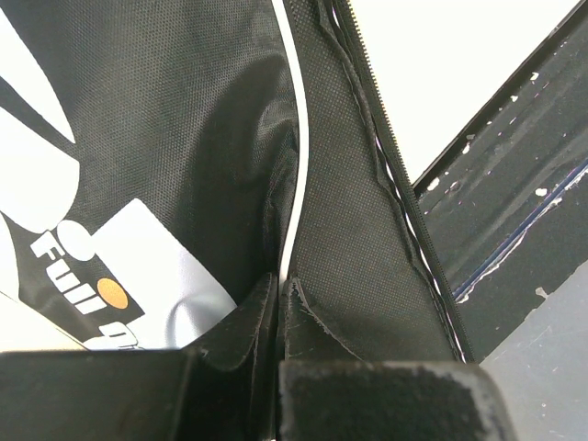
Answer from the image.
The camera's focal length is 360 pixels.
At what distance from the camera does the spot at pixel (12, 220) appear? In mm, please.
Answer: roughly 150 millimeters
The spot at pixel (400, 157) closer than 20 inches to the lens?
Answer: yes
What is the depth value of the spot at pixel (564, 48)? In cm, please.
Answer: roughly 17.5 centimeters
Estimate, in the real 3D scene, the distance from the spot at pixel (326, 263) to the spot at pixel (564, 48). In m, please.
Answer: roughly 0.159 meters
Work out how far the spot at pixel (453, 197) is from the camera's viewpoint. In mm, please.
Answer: roughly 188 millimeters
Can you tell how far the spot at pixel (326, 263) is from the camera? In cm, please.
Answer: roughly 18.2 centimeters
